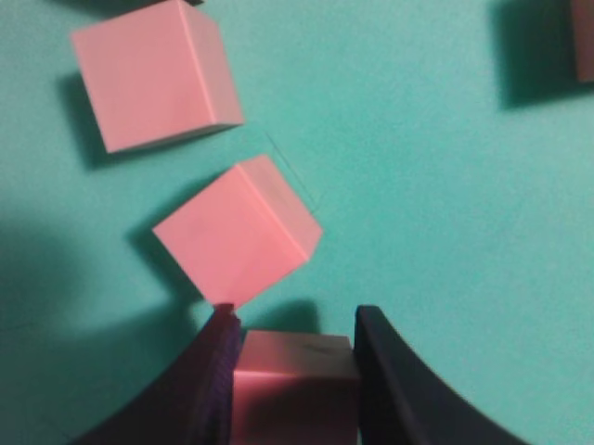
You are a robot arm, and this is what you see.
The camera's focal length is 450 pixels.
Find the distance between point (567, 383) and the camera. Answer in mm. Just the number.
140
What's the length of the vector from point (122, 158) to point (506, 122)? Answer in mm. Just the number.
114
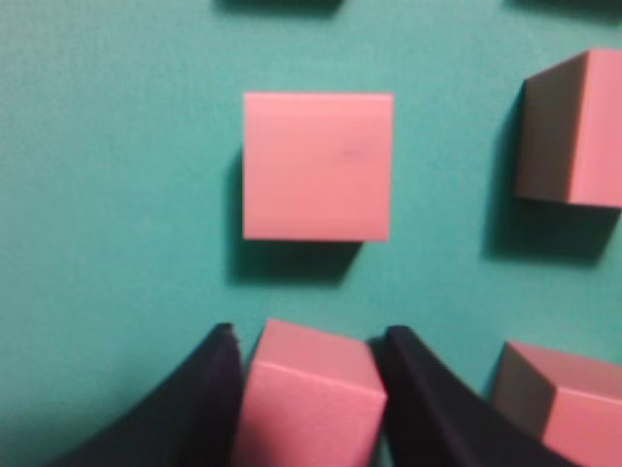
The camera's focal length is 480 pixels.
Find the distance between point (608, 156) and the camera. Answer in mm. Just the number.
96
What's the length of the vector from point (214, 361) to point (257, 194)? Answer in mm. Just the number.
34
